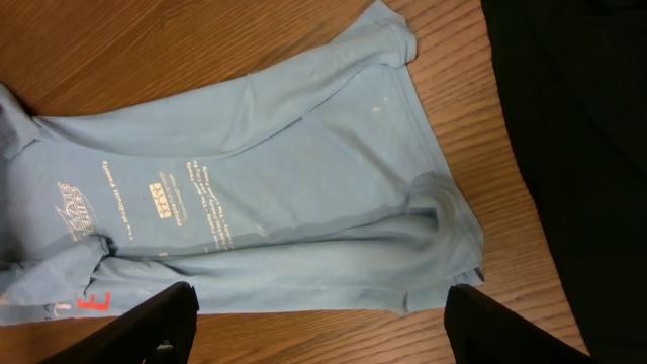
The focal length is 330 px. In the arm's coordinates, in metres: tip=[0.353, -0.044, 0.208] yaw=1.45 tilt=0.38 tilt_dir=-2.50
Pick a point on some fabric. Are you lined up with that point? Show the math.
Fabric: pixel (257, 187)
Going straight down, the gripper lands at: (384, 183)
Error right in the image ≈ -0.131 m
Error up in the image ≈ -0.012 m
Image right, in the arm's axes = (cos(yaw), sin(yaw)) = (cos(1.45), sin(1.45)) = (0.121, 0.993)
Image up, in the arm's axes = (-sin(yaw), cos(yaw)) = (-0.993, 0.121)
Move = error right × image right + error up × image up = -0.131 × (0.121, 0.993) + (-0.012) × (-0.993, 0.121) = (-0.004, -0.132) m
Target = tip + move = (0.353, -0.044) + (-0.004, -0.132) = (0.349, -0.176) m
Length of the move = √((-0.004)² + (-0.132)²) = 0.132 m
Lined up (within 0.02 m)? 0.132 ≥ 0.02, so no
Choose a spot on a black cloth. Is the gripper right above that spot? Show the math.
Black cloth: pixel (569, 43)
Going straight down, the gripper lands at: (384, 183)
Error right in the image ≈ 0.131 m
Error up in the image ≈ 0.113 m
Image right, in the arm's axes = (cos(yaw), sin(yaw)) = (cos(1.45), sin(1.45)) = (0.121, 0.993)
Image up, in the arm's axes = (-sin(yaw), cos(yaw)) = (-0.993, 0.121)
Move = error right × image right + error up × image up = 0.131 × (0.121, 0.993) + 0.113 × (-0.993, 0.121) = (-0.096, 0.144) m
Target = tip + move = (0.353, -0.044) + (-0.096, 0.144) = (0.257, 0.100) m
Length of the move = √((-0.096)² + 0.144²) = 0.173 m
Lined up (within 0.02 m)? 0.173 ≥ 0.02, so no
